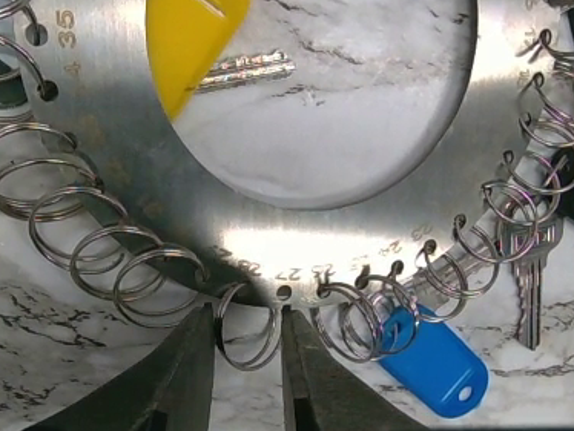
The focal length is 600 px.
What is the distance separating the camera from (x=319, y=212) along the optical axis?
0.157 metres

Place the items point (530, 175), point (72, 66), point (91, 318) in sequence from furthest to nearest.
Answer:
point (530, 175) → point (91, 318) → point (72, 66)

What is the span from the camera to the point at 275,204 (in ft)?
0.517

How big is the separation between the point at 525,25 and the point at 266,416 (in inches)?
5.10

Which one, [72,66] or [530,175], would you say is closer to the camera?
[72,66]

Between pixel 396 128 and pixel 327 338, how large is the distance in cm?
6.1

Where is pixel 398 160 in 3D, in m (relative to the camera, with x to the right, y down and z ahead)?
(0.030, -0.015, 0.166)

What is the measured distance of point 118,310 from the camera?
0.491 ft

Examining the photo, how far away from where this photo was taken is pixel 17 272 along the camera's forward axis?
0.461 ft

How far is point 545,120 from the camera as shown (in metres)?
0.176

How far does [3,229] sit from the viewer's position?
0.138 metres

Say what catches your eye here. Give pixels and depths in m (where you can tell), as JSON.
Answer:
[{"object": "blue key", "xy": [438, 361], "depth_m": 0.180}, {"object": "keyring", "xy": [108, 72]}, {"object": "yellow key", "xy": [192, 11], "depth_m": 0.137}]

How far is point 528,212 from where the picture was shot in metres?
0.180

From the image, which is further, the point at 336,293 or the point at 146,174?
the point at 336,293

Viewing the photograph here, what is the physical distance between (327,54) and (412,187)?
4.2 centimetres

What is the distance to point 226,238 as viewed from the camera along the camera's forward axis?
148 mm

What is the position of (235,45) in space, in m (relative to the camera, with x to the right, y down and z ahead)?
(-0.012, -0.041, 0.147)

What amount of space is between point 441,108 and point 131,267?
0.093 metres
